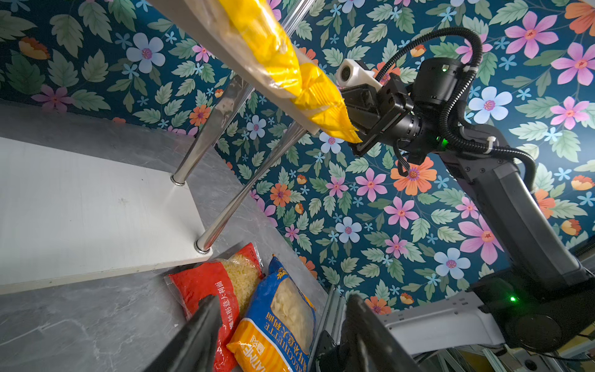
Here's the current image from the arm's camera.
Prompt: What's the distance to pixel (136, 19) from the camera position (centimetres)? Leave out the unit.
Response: 44.7

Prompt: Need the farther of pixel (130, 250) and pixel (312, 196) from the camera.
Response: pixel (312, 196)

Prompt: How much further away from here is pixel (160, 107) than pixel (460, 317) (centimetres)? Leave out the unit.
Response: 32.1

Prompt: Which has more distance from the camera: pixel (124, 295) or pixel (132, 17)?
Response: pixel (132, 17)

